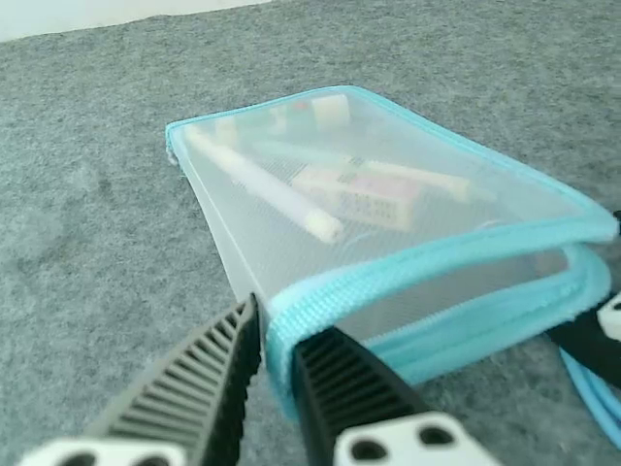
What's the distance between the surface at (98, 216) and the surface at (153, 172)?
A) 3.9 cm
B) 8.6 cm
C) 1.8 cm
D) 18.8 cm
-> A
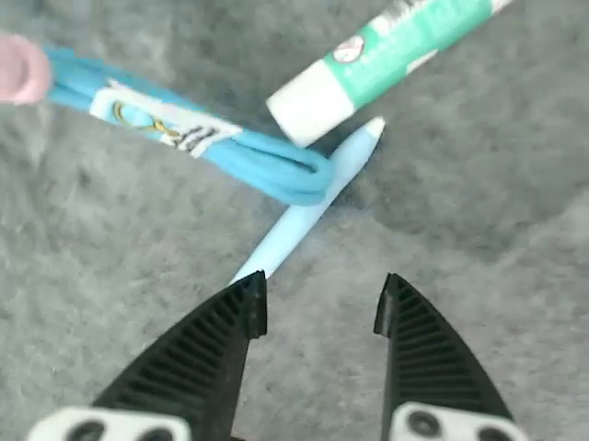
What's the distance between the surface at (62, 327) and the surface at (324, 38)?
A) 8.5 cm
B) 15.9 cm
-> B
